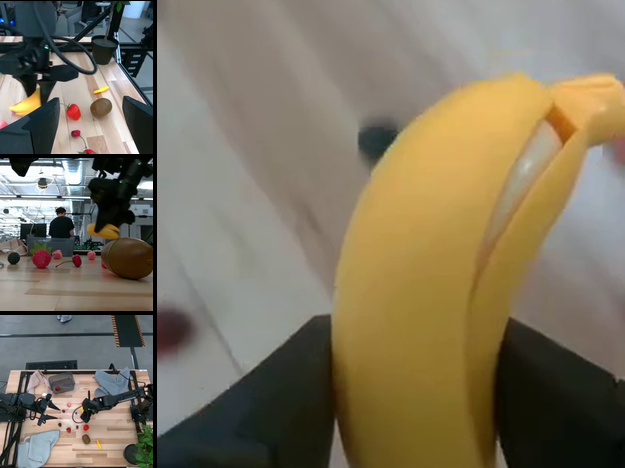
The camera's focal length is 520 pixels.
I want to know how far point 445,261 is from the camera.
77 mm
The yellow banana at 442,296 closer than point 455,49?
yes
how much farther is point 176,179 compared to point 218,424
142 mm
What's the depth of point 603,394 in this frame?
70 mm
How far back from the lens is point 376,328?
79 mm
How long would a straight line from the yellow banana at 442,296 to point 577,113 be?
37 mm
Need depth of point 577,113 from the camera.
85 mm
